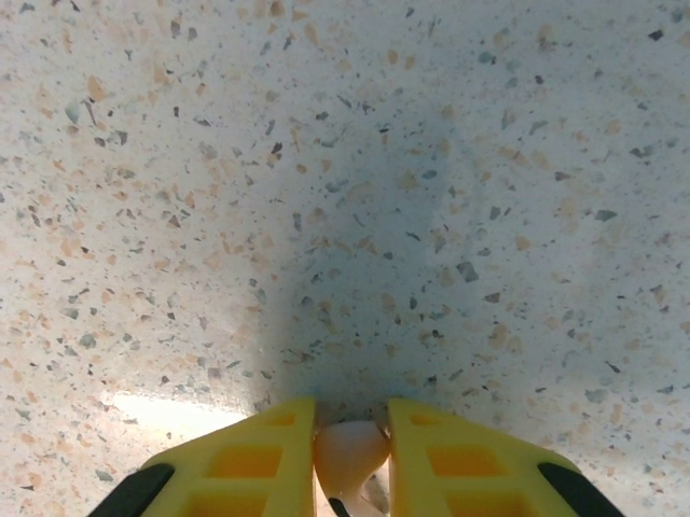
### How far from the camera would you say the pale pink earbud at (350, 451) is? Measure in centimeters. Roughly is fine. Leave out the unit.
9

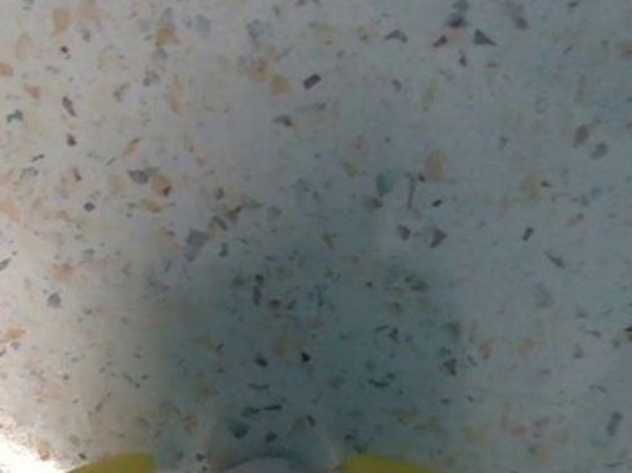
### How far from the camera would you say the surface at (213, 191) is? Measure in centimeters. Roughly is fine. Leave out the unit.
9

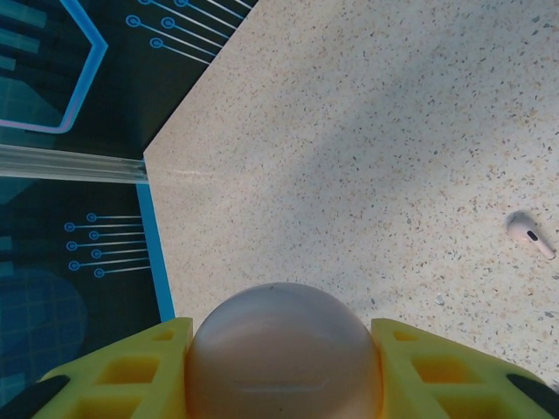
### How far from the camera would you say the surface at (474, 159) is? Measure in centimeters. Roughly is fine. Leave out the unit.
27

